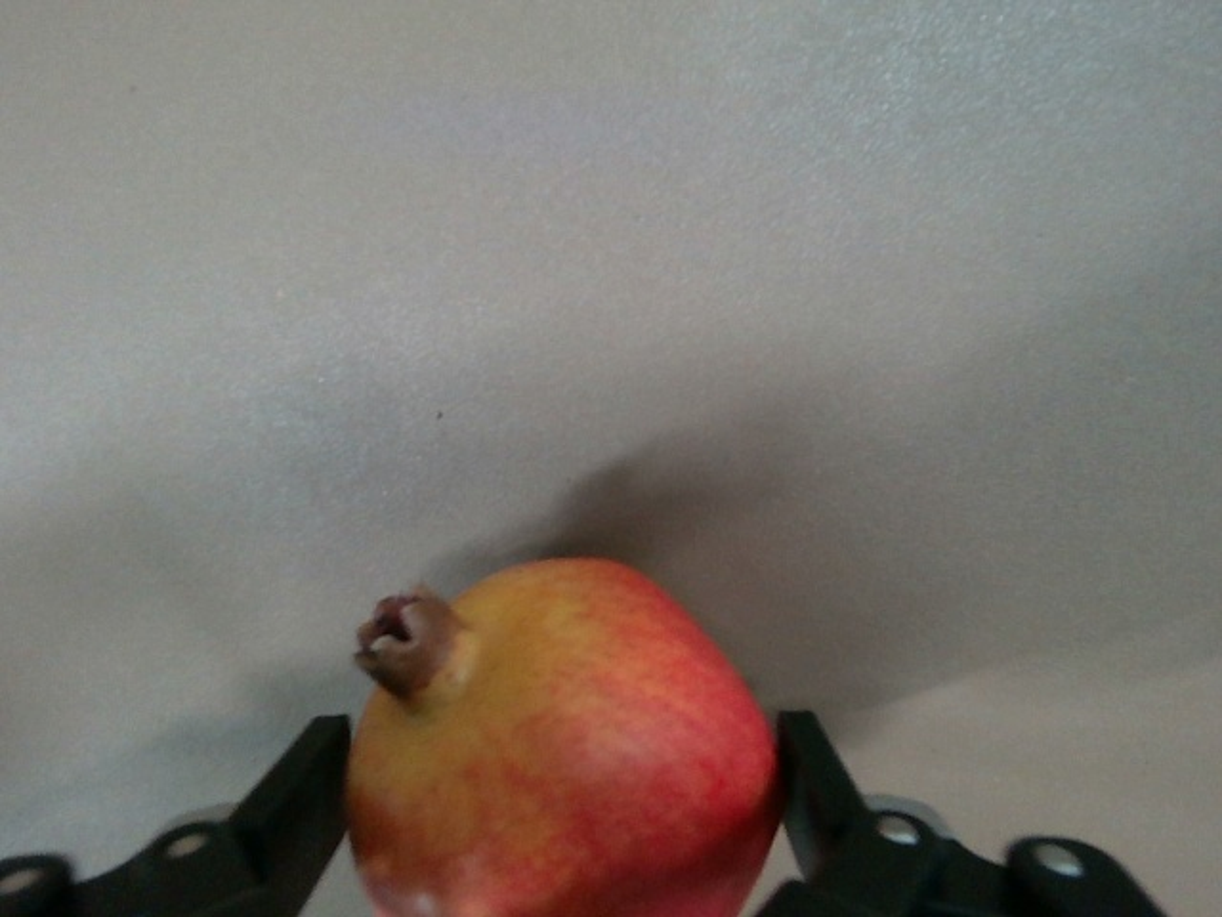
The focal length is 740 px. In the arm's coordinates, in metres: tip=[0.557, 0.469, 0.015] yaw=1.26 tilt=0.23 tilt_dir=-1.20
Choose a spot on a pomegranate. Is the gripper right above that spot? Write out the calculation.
Pomegranate: at (566, 746)
Spot straight below the gripper: (580, 695)
Gap right in the picture ≈ 0.011 m
Gap up in the picture ≈ 0.030 m (measured in the arm's xy plane; from this camera angle, the point appears below the landing spot)
Picture right, in the arm's axes = (cos(yaw), sin(yaw)) = (cos(1.26), sin(1.26)) = (0.306, 0.952)
Picture up, in the arm's axes = (-sin(yaw), cos(yaw)) = (-0.952, 0.306)
Move = gap right × picture right + gap up × picture up = 0.011 × (0.306, 0.952) + 0.030 × (-0.952, 0.306) = (-0.025, 0.020) m
Goal = tip + move = (0.557, 0.469) + (-0.025, 0.020) = (0.532, 0.489) m
Distance to move = √((-0.025)² + 0.020²) = 0.032 m
Lined up (within 0.02 m)? 0.032 ≥ 0.02, so no
